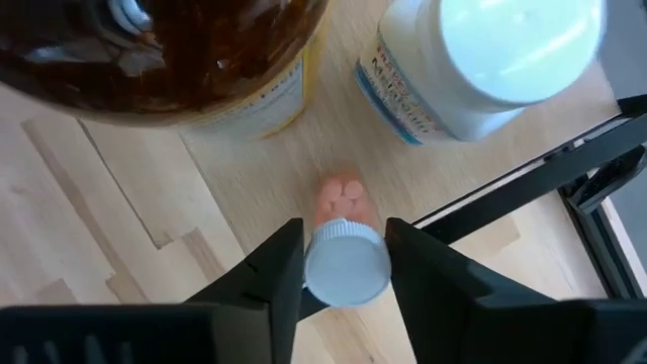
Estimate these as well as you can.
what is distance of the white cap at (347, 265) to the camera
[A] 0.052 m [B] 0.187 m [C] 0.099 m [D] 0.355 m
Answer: C
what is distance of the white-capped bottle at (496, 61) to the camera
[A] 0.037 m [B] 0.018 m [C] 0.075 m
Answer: C
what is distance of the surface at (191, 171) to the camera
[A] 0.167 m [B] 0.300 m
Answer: B
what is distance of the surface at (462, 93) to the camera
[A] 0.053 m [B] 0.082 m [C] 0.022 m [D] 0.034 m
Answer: B
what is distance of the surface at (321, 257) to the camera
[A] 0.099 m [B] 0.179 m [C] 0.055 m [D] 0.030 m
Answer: A
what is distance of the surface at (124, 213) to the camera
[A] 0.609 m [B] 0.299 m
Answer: B
